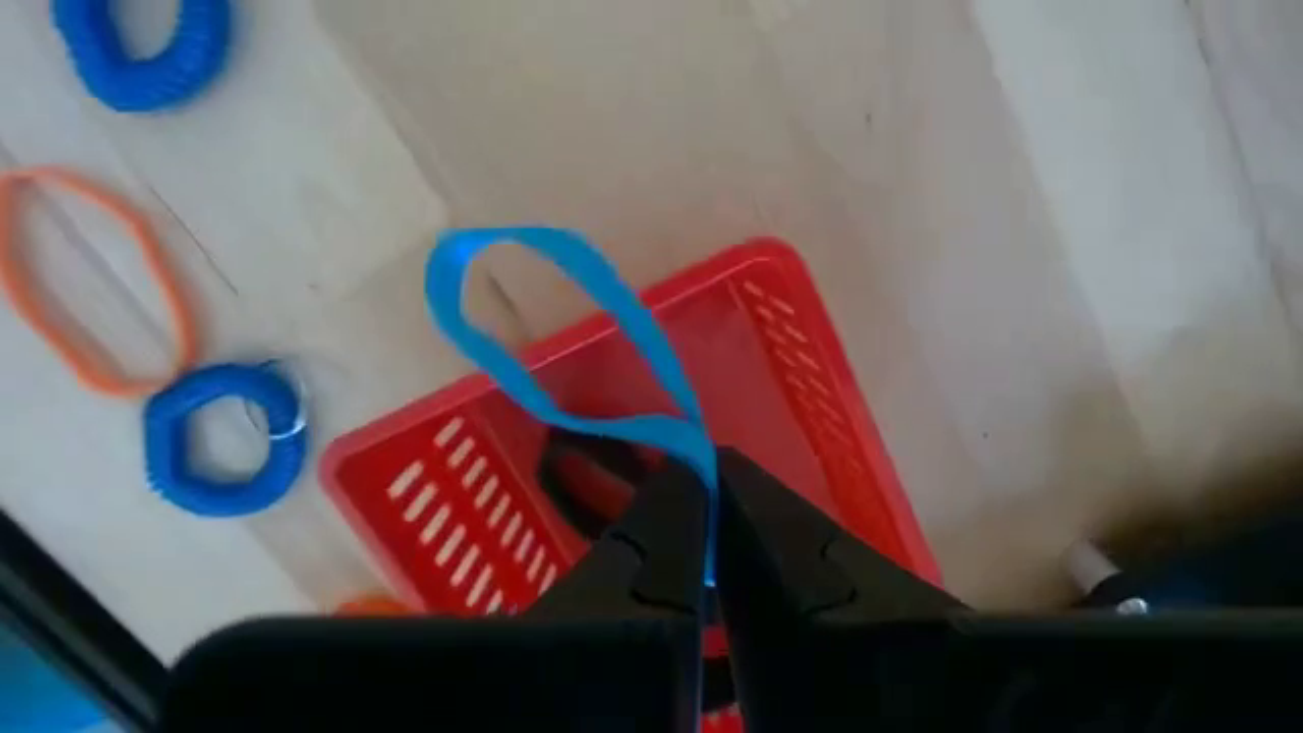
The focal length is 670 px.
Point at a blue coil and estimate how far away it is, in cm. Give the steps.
Location: (210, 497)
Edge pixels: (145, 440), (306, 440)
Apparent span = 306 - 145 = 161 px
Real span ≈ 4.8 cm
Distance = focal length * real span / apparent span = 670 * 4.8 / 161 = 20.0 cm
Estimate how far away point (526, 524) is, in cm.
20.2
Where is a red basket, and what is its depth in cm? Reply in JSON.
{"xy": [428, 475], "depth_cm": 17.2}
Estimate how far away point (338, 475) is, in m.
0.144
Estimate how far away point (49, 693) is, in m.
0.240
